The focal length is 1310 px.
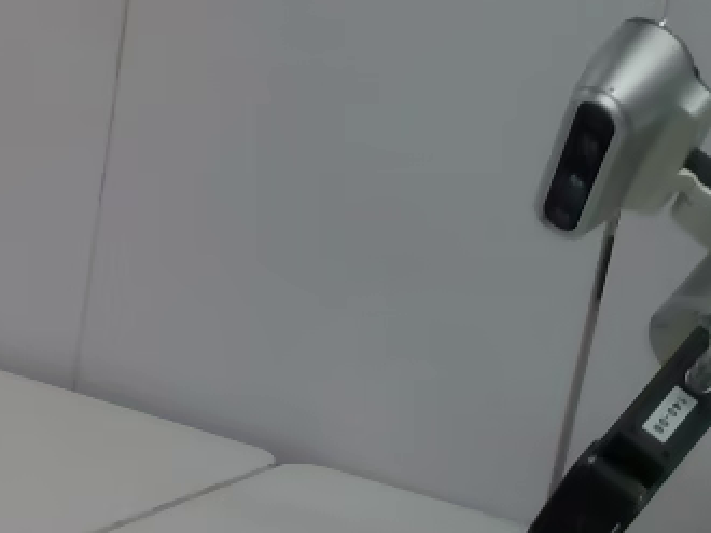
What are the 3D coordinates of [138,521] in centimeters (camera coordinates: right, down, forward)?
(-12.2, 14.3, 72.7)

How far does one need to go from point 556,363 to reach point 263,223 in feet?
0.744

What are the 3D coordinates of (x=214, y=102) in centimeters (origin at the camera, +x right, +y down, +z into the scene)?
(-9.9, -11.4, 92.6)

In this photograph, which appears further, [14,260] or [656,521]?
[14,260]

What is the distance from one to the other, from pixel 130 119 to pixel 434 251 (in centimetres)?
24.8

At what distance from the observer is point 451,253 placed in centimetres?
86.9

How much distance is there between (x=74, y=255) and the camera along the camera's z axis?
0.978 metres

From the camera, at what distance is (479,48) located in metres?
0.852

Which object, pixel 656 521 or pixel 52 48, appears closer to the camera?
pixel 656 521

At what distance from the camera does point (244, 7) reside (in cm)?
91.3

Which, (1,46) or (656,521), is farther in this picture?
(1,46)

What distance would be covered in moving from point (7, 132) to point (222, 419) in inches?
10.73

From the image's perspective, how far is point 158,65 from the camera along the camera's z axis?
941mm

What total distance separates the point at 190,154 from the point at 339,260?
5.30 inches

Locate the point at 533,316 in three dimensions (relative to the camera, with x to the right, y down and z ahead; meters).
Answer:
(0.115, 0.032, 0.851)

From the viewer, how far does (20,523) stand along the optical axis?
0.685 m

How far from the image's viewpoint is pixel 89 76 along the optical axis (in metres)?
0.962

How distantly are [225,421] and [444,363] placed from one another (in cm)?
17.4

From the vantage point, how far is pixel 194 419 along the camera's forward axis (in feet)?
3.113

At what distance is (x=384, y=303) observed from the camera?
88.9 centimetres

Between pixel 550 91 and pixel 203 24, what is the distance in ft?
0.823
